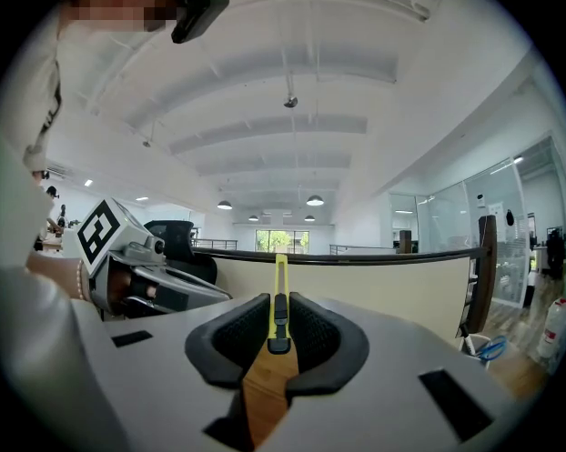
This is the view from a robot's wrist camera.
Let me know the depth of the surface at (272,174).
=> 467.6 cm.
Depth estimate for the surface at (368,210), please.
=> 348.2 cm.
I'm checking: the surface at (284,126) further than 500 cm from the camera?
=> No.
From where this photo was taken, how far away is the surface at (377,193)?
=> 267.1 cm.
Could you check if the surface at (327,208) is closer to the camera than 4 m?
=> No.
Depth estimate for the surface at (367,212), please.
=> 353.6 cm.
